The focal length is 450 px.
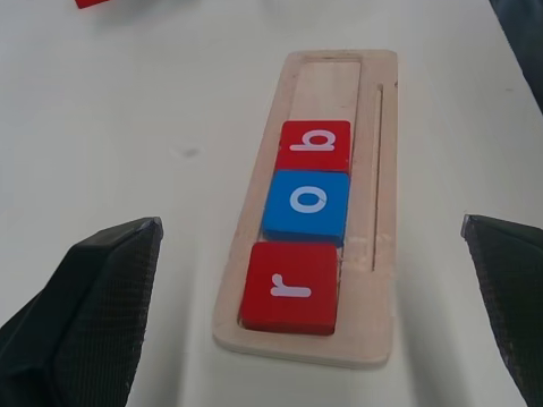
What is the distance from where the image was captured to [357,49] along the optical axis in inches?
8.98

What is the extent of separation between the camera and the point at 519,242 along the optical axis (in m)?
0.081

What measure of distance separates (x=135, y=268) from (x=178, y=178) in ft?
0.364

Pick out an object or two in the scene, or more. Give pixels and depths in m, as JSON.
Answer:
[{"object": "long pale wooden tray", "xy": [365, 303], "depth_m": 0.140}]

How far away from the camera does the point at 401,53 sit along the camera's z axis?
236 mm

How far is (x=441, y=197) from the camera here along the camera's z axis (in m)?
0.175

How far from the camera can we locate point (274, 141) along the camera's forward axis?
0.195m

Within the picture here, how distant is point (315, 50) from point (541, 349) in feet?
0.633

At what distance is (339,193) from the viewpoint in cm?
16.2

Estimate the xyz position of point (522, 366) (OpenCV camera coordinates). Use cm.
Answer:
(4.6, 3.0, 8.1)

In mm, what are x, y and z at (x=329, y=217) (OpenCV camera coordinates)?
(20, 5, 155)

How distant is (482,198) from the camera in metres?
0.173

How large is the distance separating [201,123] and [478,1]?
0.189 meters

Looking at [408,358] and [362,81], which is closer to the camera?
[408,358]

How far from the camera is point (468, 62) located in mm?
226

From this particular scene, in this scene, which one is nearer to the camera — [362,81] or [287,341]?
[287,341]

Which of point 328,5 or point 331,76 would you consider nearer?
point 331,76

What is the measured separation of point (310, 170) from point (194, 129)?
2.81 inches
